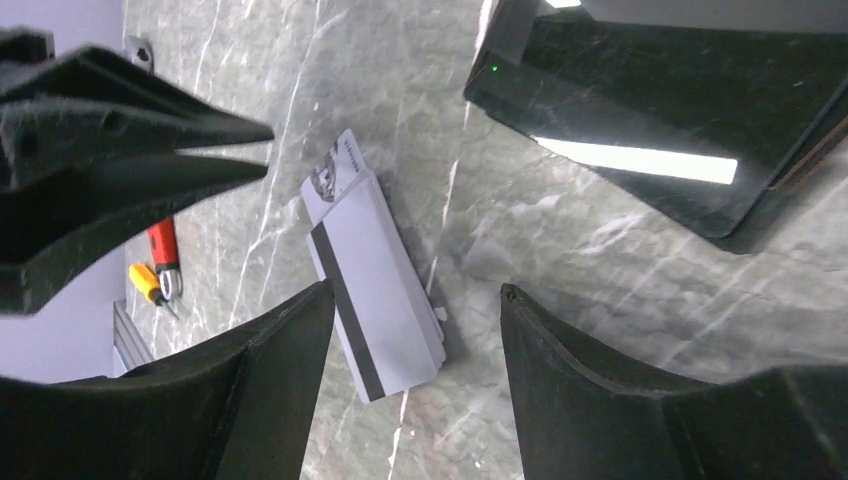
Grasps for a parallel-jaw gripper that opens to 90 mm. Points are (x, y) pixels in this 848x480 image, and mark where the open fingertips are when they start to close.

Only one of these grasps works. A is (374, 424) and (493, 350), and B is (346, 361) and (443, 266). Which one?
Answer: B

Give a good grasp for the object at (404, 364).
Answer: [[321, 287], [434, 244]]

